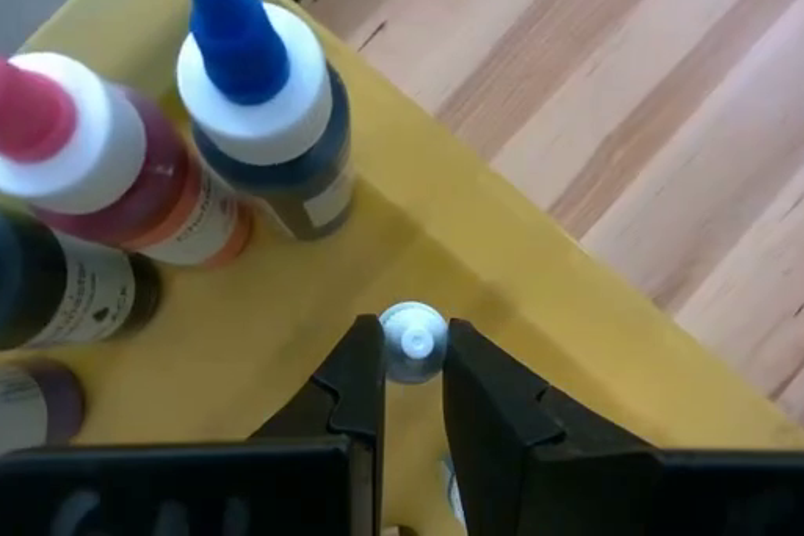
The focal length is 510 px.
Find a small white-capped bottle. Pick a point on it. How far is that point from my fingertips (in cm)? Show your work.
Where the fingertips would meet: at (427, 347), depth: about 11.0 cm
Small white-capped bottle: at (412, 344), depth: about 9.9 cm
Forward = object depth - fingertip depth = 9.9 - 11.0 = -1.1 cm
Right of the fingertips: about -0.4 cm
Down from the fingertips: about -0.2 cm
Straight-line distance = sqrt(forward^2 + right^2 + down^2) = sqrt((-1.1)^2 + (-0.4)^2 + (-0.2)^2) = 1.2 cm
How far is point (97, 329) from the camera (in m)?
0.145
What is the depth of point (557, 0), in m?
0.197
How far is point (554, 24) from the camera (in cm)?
19.6
